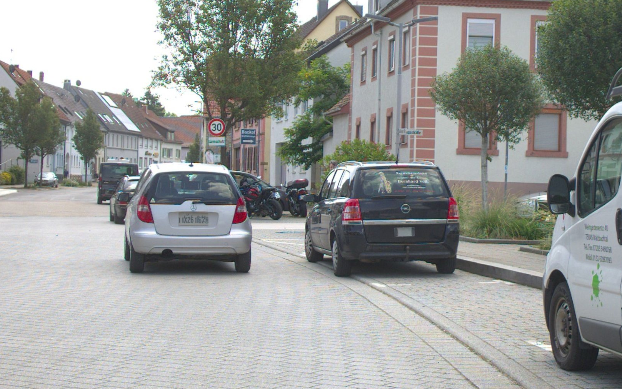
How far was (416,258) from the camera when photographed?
17.9 meters

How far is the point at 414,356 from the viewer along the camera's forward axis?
35.1 ft

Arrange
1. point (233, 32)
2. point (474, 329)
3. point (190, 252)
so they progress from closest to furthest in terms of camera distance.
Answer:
point (474, 329)
point (190, 252)
point (233, 32)

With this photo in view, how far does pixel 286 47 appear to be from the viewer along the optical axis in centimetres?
4440

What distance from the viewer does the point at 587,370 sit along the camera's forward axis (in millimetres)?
9448

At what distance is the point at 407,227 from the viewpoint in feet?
58.4

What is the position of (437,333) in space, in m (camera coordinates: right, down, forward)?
(1.17, 1.27, 12.13)

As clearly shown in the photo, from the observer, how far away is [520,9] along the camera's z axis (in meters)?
42.1

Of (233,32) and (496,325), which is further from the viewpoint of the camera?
(233,32)

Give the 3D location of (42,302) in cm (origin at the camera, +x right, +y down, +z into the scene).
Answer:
(-302, 120, 1486)

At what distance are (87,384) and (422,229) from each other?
9.21 meters

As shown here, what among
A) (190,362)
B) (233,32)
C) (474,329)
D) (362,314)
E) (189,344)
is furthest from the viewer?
(233,32)

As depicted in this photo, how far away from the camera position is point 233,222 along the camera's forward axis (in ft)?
60.6

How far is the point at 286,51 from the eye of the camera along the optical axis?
44032mm

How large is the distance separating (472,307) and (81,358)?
5111mm

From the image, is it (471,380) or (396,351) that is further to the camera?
(396,351)

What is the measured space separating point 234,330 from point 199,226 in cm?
595

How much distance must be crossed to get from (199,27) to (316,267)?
82.4 ft

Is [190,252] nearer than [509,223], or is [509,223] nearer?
[190,252]

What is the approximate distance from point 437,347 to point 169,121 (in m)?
33.2

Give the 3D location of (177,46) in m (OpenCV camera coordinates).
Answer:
(-4.56, -5.04, 45.21)

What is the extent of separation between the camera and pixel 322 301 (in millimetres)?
15292

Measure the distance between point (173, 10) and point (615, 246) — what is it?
36.3 m
